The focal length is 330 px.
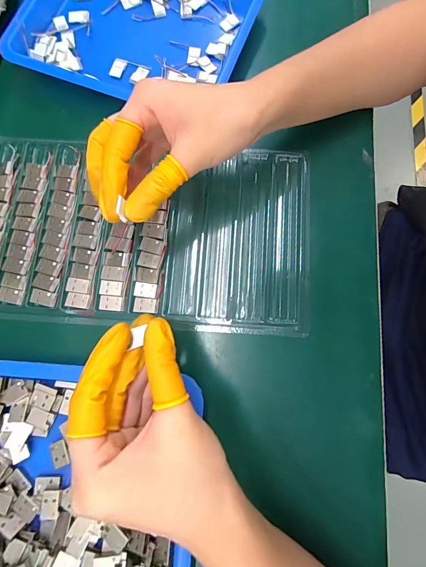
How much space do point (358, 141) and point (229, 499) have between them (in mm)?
292

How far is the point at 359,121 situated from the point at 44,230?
29.9 cm

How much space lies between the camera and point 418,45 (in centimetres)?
24.1

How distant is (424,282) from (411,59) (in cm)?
24.0

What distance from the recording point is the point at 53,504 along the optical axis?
26.8cm

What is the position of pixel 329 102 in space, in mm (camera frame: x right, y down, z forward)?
(93, -147, 241)

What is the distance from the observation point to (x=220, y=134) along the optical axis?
196mm

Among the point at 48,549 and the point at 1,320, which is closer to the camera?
the point at 48,549

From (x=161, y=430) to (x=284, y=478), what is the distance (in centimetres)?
14.0

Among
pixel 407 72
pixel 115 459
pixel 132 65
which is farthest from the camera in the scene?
pixel 132 65

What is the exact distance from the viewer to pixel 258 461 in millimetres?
275

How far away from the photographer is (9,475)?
0.905ft

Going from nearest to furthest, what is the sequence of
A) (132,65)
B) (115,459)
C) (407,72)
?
(115,459) → (407,72) → (132,65)

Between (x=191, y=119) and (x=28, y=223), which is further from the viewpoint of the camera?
(x=28, y=223)

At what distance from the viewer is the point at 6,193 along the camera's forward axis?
295mm

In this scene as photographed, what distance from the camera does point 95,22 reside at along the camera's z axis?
1.002ft

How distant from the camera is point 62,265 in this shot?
0.288 metres

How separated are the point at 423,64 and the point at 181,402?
331 mm

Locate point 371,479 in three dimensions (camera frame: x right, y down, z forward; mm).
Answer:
(122, 146, 271)

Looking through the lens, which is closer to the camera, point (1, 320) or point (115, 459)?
point (115, 459)

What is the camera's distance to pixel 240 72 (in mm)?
334

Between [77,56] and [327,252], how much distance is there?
30.4 centimetres

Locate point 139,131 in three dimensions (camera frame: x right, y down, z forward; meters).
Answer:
(-0.045, -0.096, 0.195)
